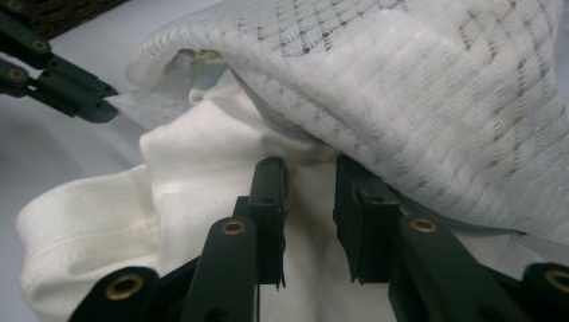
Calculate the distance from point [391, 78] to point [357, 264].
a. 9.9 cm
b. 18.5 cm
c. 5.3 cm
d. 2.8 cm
c.
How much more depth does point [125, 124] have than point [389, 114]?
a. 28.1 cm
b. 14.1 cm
b.
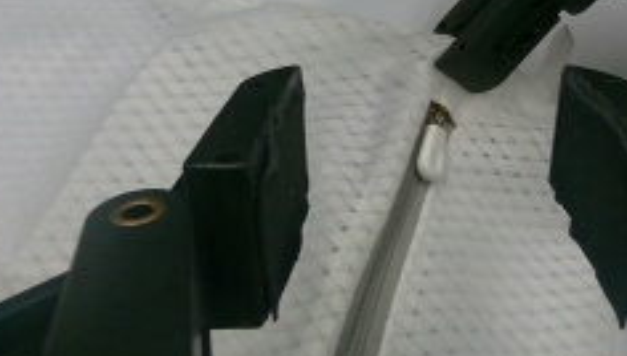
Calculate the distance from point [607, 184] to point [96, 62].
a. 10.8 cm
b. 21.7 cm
b.
